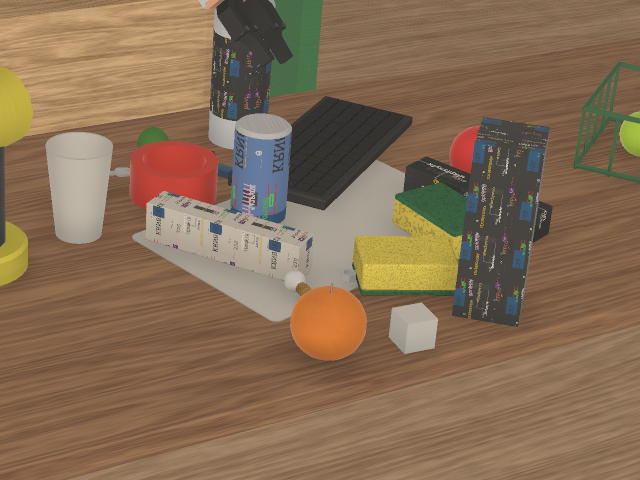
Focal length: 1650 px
**Question:** What's the span of the box located at (500, 220) along its longest direction (meters)? Number only.
**Answer:** 0.22

**Question:** To grasp the box located at (500, 220), what opening width is needed (meters)? Number only.
**Answer:** 0.07

**Question:** Is the cube located at (413, 328) small enough across to fit a 0.02 m opening? (yes/no)
**Answer:** no

